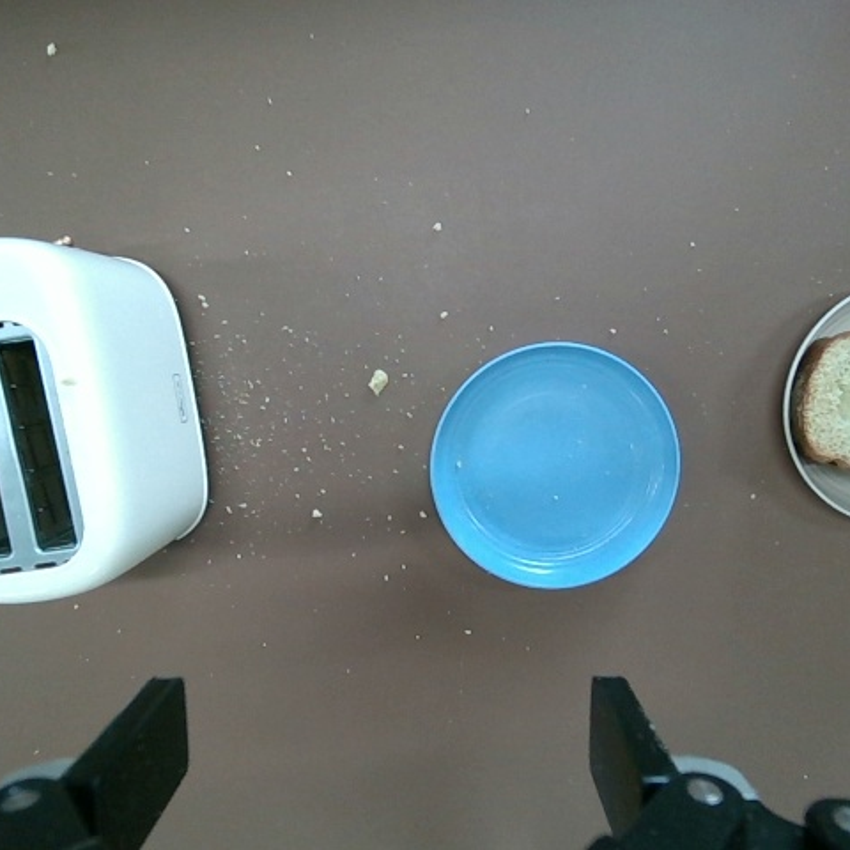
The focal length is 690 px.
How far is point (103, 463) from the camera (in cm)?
40.9
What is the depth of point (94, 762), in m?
0.12
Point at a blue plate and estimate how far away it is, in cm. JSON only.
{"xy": [556, 447], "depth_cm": 56.0}
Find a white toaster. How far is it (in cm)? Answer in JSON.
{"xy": [32, 358], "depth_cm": 42.4}
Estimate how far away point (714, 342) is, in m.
0.56
